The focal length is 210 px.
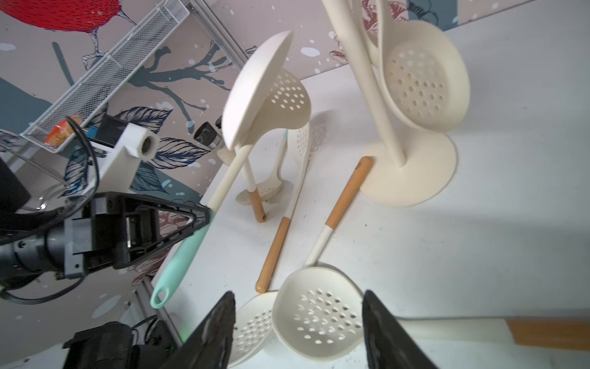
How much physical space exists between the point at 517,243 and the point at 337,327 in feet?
0.673

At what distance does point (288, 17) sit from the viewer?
1.941ft

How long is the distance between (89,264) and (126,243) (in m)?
0.028

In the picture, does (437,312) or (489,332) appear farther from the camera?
(437,312)

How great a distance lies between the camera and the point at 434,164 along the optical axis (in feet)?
0.950

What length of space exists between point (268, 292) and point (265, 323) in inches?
1.66

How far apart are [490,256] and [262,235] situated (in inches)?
13.35

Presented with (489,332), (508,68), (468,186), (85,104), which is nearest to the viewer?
(489,332)

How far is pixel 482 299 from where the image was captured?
201 millimetres

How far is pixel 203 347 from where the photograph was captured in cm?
6.9

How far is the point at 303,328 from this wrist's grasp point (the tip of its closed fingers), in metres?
0.187

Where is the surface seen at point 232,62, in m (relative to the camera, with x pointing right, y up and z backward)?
(-0.234, 0.413, -0.764)

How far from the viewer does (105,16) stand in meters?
0.524

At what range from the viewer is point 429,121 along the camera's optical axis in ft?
0.630

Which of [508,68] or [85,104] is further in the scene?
[85,104]

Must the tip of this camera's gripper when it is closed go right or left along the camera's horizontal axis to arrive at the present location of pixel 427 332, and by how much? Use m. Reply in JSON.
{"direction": "right", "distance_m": 0.134}

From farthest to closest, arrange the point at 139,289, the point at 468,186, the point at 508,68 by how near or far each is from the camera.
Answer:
1. the point at 139,289
2. the point at 508,68
3. the point at 468,186

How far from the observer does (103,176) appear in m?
0.205

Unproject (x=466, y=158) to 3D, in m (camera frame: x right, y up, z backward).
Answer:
(0.225, 0.030, -0.272)

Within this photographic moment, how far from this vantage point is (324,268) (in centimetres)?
29.4

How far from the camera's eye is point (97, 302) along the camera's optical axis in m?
0.553

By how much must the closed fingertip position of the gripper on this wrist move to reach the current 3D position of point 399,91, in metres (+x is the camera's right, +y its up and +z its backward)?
(0.094, 0.127, -0.093)

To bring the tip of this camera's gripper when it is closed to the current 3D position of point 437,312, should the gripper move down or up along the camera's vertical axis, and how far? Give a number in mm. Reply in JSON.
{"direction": "down", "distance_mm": 75}

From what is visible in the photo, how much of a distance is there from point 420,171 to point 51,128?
0.687 metres

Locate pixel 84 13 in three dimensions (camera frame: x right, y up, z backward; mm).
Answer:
(-511, 380, -499)

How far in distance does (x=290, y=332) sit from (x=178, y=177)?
60.1 cm

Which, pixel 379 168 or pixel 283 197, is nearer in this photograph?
pixel 379 168
